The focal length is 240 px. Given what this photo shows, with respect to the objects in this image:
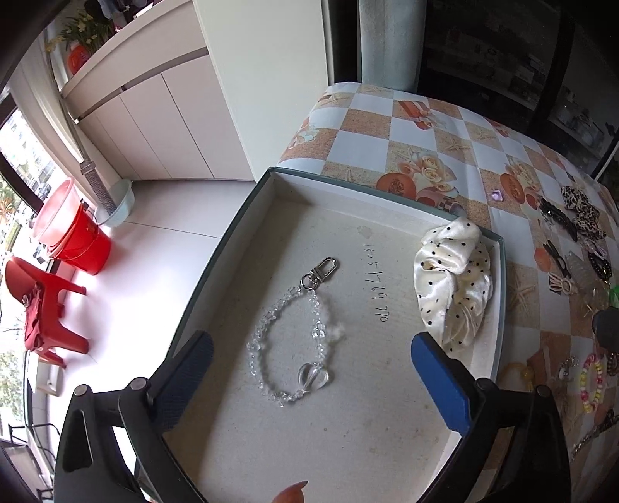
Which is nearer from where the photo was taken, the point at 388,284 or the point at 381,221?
the point at 388,284

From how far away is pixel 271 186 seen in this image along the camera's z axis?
0.198 meters

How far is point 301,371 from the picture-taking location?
150mm

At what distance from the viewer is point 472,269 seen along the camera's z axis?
5.53 inches

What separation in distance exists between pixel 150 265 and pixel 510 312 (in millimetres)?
1171

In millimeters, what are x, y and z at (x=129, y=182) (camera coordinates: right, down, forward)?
(-1087, -488, 1045)

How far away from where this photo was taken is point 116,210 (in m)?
0.951

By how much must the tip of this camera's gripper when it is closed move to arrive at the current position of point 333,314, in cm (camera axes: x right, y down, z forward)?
(1.5, 0.1, 3.6)

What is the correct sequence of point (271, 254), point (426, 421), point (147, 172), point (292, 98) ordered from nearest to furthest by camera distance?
point (426, 421)
point (271, 254)
point (292, 98)
point (147, 172)

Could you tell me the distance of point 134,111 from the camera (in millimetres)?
605

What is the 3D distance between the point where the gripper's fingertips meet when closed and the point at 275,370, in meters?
0.050

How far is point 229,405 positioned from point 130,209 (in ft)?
4.619

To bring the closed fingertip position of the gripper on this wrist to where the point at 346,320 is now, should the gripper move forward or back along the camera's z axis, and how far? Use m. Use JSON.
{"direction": "forward", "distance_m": 0.033}

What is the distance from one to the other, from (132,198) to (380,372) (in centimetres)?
150.3

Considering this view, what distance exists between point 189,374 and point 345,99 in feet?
1.289

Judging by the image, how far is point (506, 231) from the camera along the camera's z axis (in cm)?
18.9

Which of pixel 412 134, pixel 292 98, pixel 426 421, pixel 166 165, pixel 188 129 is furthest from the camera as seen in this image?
pixel 166 165

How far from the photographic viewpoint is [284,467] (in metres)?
0.121

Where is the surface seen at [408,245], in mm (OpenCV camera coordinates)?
(80, -16, 186)

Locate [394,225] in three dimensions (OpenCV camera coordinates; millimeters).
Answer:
(70, -33, 193)

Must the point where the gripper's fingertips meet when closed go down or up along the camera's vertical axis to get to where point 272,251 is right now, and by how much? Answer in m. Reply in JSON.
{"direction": "up", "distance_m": 0.045}

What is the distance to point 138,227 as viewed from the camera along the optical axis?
1.004 metres

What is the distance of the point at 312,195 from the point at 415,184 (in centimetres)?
11.1

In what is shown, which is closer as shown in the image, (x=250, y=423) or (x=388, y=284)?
(x=250, y=423)

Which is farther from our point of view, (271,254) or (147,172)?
(147,172)

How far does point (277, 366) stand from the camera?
15.3 cm

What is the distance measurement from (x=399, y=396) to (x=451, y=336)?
0.054 meters
